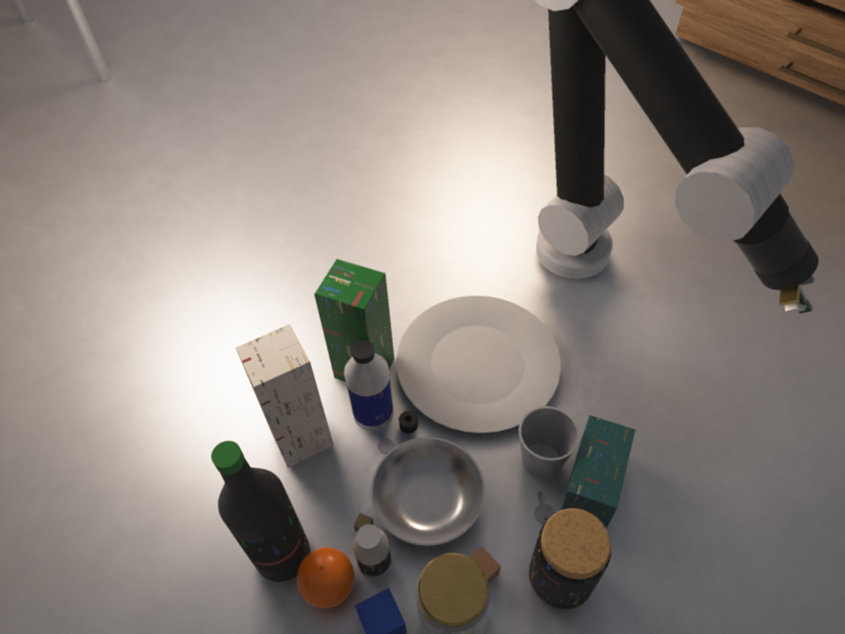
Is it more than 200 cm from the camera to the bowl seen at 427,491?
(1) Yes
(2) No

2

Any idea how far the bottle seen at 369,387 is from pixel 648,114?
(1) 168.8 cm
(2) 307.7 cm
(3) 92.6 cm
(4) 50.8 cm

4

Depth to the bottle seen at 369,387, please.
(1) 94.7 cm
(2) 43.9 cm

1

